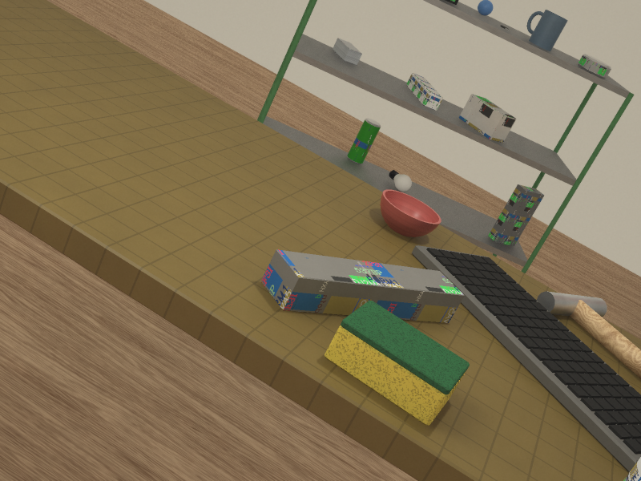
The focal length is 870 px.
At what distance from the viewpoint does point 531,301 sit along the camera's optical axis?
40.03 inches

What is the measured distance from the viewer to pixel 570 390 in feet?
2.76

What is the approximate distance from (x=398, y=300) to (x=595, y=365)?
249 mm

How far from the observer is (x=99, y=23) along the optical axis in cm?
493.4

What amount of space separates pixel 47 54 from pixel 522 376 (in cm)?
69.3

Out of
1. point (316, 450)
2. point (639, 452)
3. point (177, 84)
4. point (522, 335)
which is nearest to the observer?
point (639, 452)

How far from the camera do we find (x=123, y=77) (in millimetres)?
1138

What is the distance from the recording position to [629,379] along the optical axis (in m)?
0.98

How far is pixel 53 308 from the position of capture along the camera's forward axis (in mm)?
2296

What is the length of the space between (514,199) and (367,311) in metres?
1.85

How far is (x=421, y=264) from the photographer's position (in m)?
1.01

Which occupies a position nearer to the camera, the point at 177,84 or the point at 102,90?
the point at 102,90

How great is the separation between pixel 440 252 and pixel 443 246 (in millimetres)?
76

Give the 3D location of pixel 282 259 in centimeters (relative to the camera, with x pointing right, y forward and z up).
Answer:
(-3.4, 76.7, -1.7)

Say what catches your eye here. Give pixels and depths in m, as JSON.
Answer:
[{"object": "bowl", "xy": [403, 220], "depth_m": 1.041}, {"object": "hammer", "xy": [594, 324], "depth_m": 1.036}]

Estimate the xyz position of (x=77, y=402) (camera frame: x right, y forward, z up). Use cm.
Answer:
(-56.5, 201.0, -37.5)

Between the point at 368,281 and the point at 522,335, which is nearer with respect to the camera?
the point at 368,281

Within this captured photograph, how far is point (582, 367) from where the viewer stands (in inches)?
35.45
